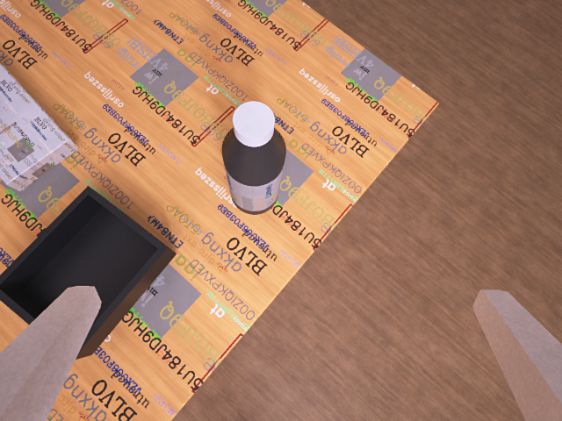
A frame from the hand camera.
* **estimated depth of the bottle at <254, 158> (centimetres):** 27.2
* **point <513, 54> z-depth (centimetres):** 155.0
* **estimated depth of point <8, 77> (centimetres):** 39.7
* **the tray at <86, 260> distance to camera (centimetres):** 36.8
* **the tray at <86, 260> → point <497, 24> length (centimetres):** 193.3
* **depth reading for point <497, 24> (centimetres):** 159.2
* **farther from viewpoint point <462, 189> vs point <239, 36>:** point <462, 189>
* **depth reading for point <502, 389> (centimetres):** 116.5
